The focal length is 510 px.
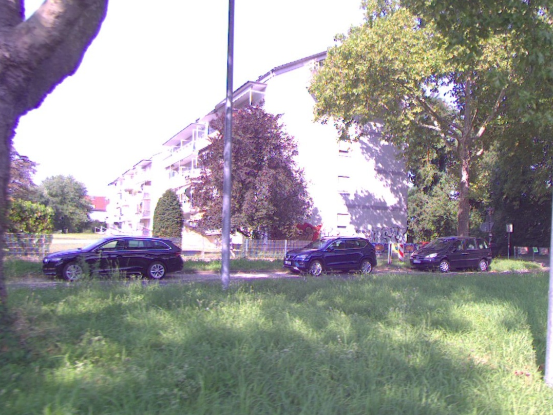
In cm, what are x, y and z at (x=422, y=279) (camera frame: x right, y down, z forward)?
(357, 167, 1201)

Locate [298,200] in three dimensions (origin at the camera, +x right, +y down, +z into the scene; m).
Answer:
(1.38, -0.40, 31.24)

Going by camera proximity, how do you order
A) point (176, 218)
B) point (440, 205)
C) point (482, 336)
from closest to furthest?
point (482, 336), point (176, 218), point (440, 205)

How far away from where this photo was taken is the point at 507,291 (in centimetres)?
966

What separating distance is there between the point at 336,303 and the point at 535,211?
45002mm

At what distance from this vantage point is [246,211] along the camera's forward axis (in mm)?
28824

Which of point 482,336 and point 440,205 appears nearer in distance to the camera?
point 482,336

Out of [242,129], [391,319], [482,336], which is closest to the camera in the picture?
[482,336]

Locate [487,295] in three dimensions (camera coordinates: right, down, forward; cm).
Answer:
(399, 158, 922)

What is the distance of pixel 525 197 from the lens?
53568mm

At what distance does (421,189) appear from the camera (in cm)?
5978

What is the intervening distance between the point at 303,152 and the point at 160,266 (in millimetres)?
20608

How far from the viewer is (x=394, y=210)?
40351 mm

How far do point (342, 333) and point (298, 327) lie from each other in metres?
0.50

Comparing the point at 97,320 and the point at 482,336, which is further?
the point at 97,320

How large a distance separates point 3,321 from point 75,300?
3252mm

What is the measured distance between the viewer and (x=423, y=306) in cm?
742

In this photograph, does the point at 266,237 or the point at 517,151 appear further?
the point at 517,151

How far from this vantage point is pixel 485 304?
7.79 m

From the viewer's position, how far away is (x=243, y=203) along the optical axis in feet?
93.5

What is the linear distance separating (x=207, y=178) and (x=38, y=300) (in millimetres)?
21365

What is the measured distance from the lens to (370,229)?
39.4 meters

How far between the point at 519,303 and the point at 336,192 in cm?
3075
